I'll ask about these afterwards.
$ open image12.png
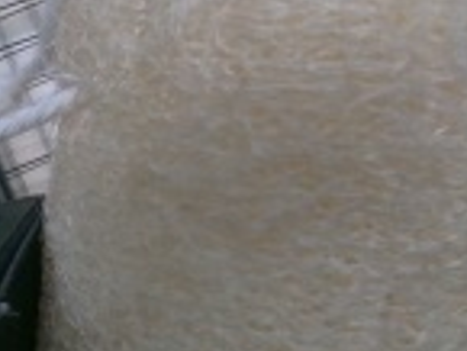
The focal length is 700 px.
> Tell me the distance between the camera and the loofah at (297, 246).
The depth is 7.0 cm.
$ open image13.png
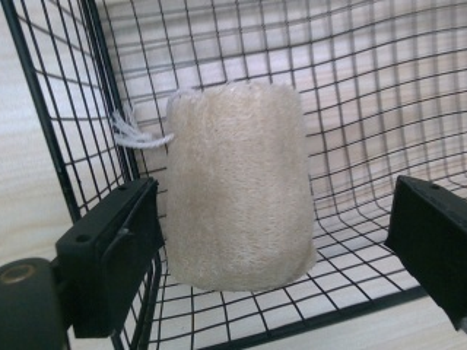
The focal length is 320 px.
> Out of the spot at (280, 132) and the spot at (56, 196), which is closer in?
The spot at (280, 132), I think.
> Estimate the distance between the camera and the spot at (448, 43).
Somewhere near 18.7 cm.
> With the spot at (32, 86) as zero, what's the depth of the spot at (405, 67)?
Around 10.1 cm deeper.
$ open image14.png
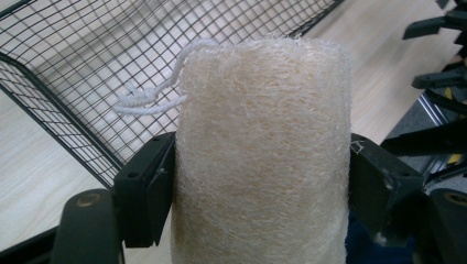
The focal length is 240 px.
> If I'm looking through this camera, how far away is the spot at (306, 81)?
6.6 cm, roughly.
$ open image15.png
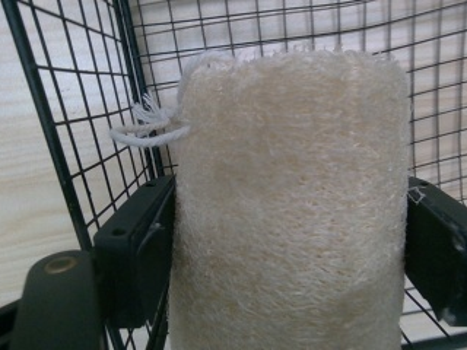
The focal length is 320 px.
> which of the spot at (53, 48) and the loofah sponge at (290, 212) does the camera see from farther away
The more distant is the spot at (53, 48).
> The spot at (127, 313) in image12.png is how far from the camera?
About 7.4 cm from the camera.
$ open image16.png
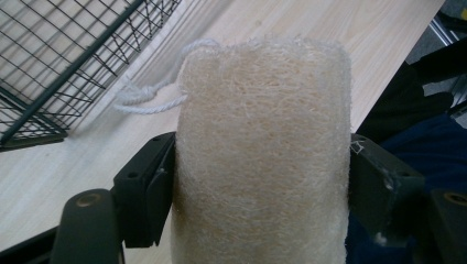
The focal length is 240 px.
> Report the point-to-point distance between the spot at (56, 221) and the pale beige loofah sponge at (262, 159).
It's about 19.4 cm.
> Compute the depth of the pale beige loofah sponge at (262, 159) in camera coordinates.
Depth: 7.0 cm.
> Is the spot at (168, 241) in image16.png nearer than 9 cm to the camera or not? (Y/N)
N.
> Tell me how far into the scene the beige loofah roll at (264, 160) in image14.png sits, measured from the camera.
Depth: 6.8 cm.
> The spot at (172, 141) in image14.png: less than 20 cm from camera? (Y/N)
Y.
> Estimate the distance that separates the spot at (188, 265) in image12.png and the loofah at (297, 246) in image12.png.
1.1 cm
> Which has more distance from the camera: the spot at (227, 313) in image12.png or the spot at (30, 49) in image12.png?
the spot at (30, 49) in image12.png
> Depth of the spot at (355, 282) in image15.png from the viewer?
I'd say 6.9 cm.
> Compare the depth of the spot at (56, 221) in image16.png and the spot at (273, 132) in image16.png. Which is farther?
That's the spot at (56, 221) in image16.png.
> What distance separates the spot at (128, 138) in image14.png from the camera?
That's 25.4 cm.
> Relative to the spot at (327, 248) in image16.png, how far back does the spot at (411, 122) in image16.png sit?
Estimated 24.8 cm.
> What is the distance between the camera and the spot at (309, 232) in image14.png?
Close to 7.2 cm.
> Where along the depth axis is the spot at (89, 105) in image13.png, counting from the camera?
Approximately 16.5 cm.
